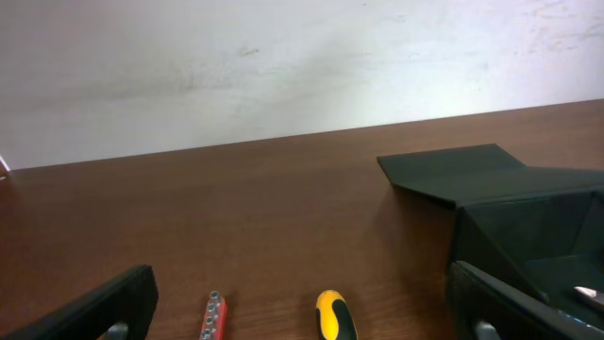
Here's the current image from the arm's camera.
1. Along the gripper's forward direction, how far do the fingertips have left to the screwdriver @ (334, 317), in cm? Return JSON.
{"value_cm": 9.3}
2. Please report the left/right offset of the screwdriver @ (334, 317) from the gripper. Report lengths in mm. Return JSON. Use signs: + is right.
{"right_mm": 25}
